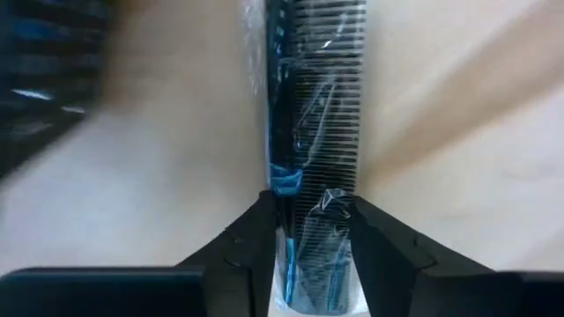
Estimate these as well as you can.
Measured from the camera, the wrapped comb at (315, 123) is 9.7cm away.
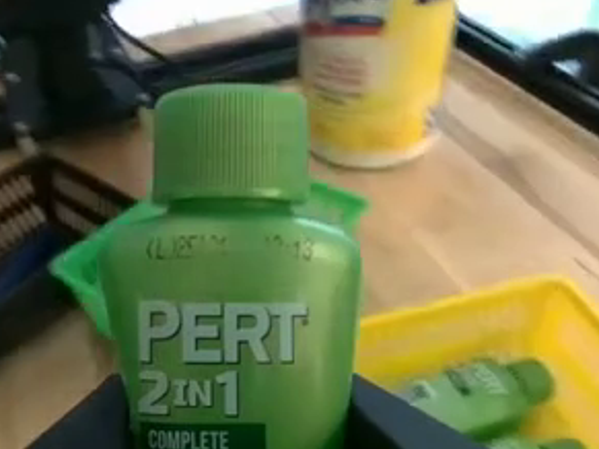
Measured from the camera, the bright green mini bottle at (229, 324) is 8.3cm away.
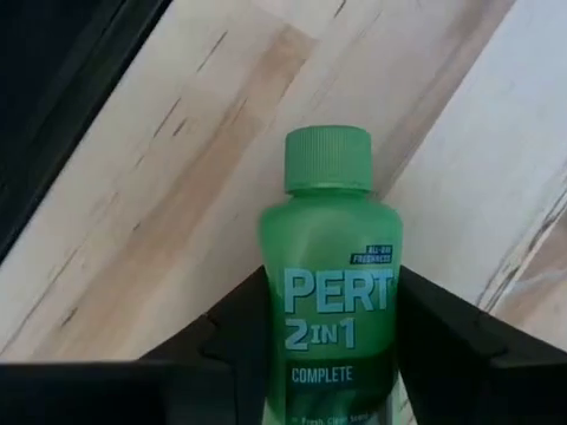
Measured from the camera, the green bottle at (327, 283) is 8.0cm away.
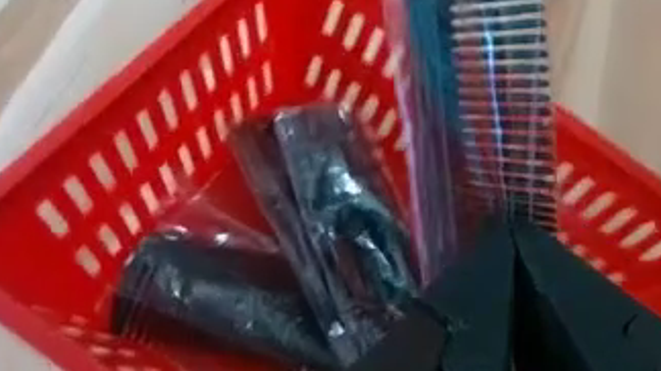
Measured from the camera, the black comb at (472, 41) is 10.5cm away.
